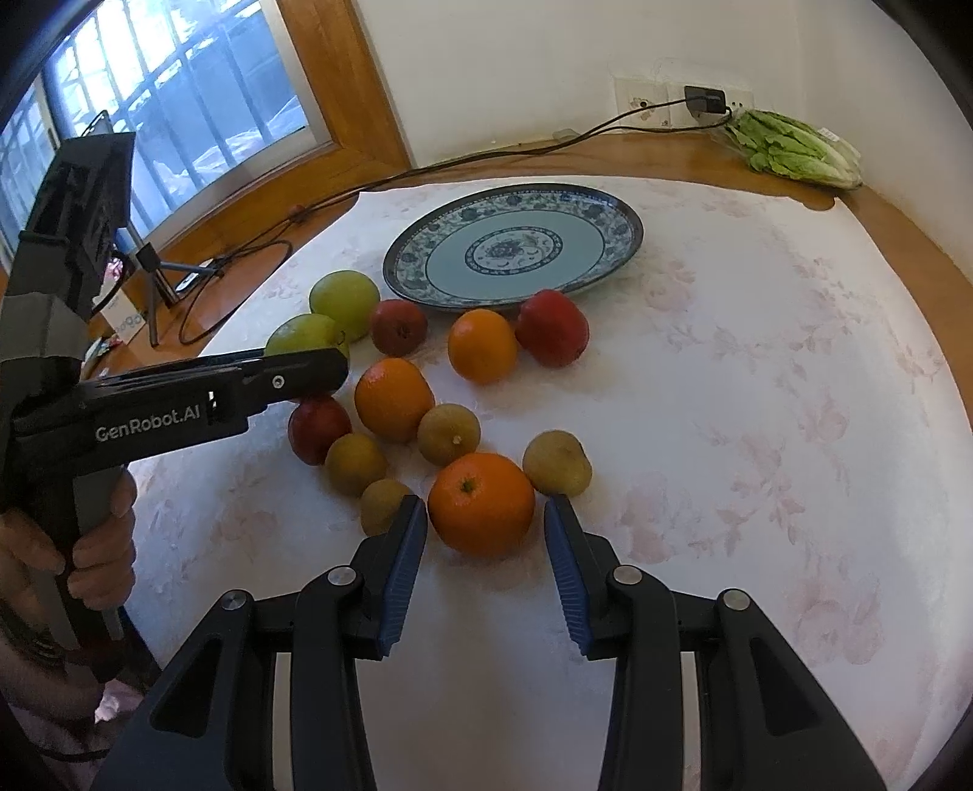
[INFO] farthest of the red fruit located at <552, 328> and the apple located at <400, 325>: apple
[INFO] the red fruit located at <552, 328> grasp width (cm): 3.4
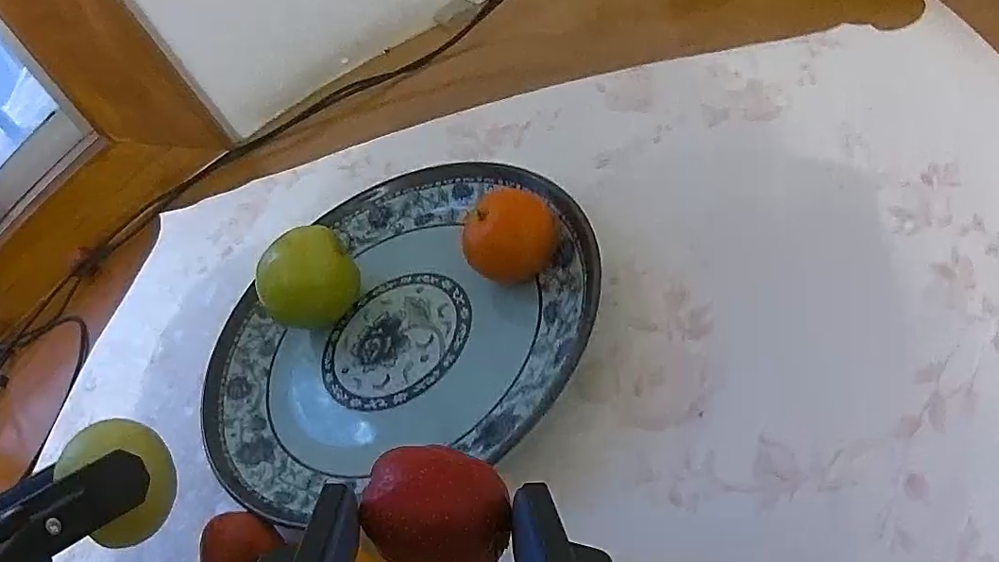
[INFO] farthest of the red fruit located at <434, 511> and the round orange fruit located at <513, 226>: round orange fruit
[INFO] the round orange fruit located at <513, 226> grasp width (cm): 3.4
